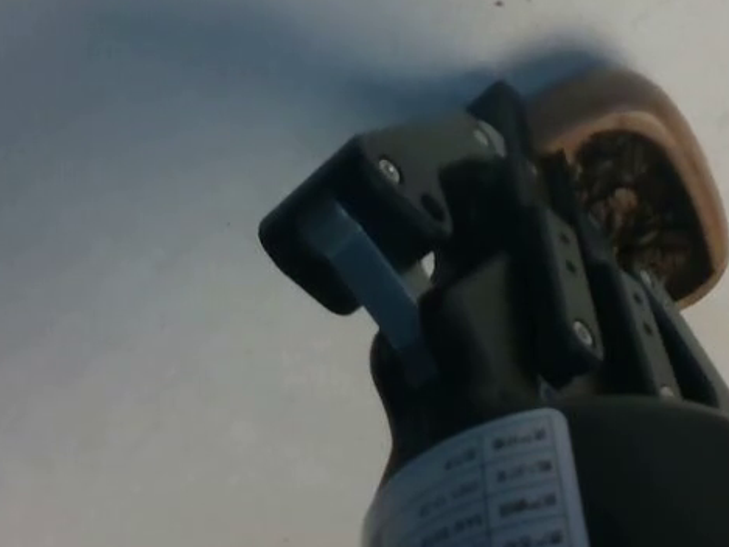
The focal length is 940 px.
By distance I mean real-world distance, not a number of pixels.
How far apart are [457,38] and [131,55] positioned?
3.28 inches

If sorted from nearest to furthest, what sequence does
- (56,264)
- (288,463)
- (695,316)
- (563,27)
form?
(563,27) < (56,264) < (695,316) < (288,463)

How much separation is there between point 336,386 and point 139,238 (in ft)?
0.318

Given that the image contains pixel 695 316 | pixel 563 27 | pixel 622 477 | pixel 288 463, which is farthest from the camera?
pixel 288 463

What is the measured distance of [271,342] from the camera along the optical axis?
1.055ft

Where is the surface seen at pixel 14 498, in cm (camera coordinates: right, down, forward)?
(-13.3, 8.6, 36.5)

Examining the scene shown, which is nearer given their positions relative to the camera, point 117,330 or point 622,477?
point 622,477

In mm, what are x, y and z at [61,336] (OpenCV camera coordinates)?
(-97, 20, 307)

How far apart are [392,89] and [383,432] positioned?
6.21 inches

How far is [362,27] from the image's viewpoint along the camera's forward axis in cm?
24.1

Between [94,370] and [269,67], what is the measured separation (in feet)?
0.431

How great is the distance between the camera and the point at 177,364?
1.061ft

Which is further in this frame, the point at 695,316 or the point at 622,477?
the point at 695,316

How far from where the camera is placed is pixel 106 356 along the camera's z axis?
316mm

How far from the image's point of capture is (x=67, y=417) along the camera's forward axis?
33.5 cm

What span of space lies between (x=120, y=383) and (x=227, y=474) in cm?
6.9

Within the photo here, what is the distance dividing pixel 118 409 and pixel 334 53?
0.160 m

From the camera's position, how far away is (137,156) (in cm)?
26.1

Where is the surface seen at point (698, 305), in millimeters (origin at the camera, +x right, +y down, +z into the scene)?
(118, 11, 334)

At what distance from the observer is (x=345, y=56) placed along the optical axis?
0.809 ft

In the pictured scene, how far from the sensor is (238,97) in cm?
25.2

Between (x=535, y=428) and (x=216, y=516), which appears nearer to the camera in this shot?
(x=535, y=428)

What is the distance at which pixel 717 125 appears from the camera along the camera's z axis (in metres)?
0.278
